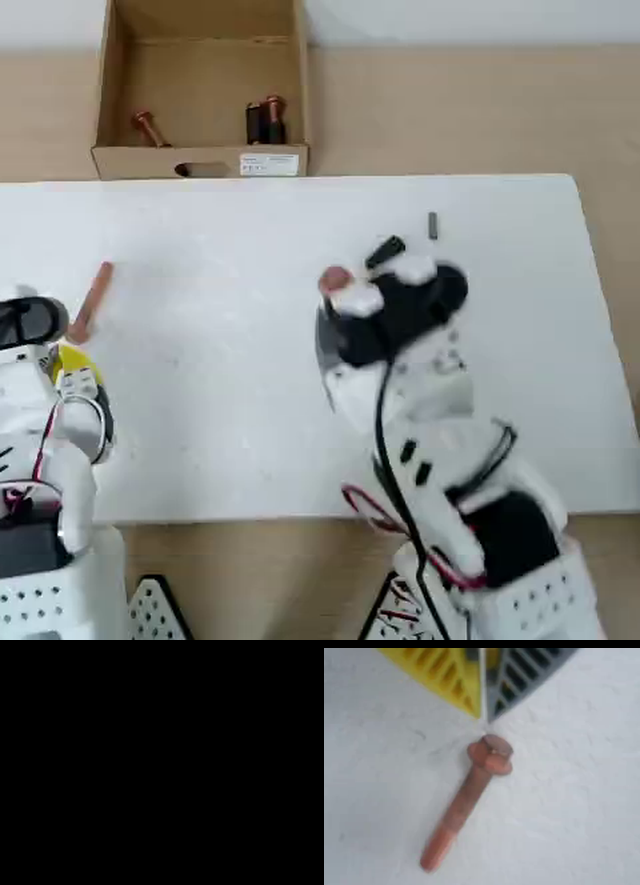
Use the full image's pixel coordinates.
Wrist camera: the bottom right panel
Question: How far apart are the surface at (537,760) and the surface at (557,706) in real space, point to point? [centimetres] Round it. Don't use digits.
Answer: four centimetres

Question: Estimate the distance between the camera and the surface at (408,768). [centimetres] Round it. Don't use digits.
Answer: eighteen centimetres

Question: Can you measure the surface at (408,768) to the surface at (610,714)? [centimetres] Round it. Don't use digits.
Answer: sixteen centimetres

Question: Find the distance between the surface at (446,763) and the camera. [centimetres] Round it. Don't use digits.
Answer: eighteen centimetres

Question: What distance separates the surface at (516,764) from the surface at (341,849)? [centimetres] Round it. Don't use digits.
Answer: fifteen centimetres

